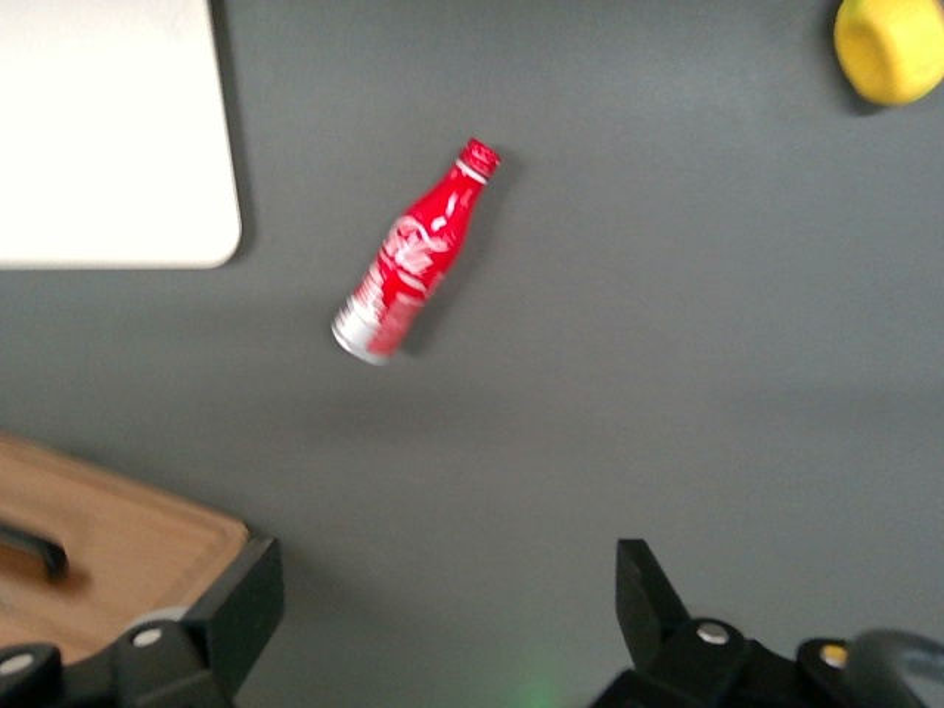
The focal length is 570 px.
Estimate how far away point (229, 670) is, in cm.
11.2
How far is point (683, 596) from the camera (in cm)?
55.0
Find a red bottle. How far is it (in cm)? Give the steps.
Pixel: (421, 247)
Edges: (354, 353), (484, 145)
Span in the image = sqrt((484 - 354)^2 + (353 - 145)^2) = 245 px
Physical span: about 18.6 cm
Depth = focal length * physical span / span in the image = 570 * 18.6 / 245 = 43.3 cm
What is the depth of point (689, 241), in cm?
45.0
